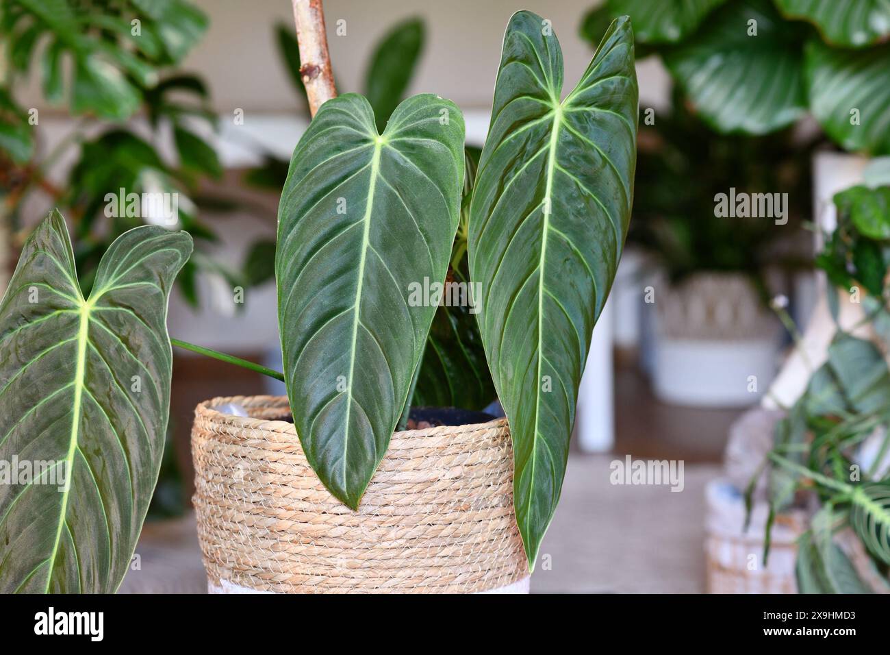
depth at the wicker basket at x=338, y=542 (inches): 28
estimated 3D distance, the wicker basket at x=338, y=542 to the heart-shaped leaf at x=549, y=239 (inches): 8
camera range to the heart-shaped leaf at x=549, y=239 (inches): 27
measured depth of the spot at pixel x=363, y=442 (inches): 27
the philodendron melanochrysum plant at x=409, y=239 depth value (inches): 27
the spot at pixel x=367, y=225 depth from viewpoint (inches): 27
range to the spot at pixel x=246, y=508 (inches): 29
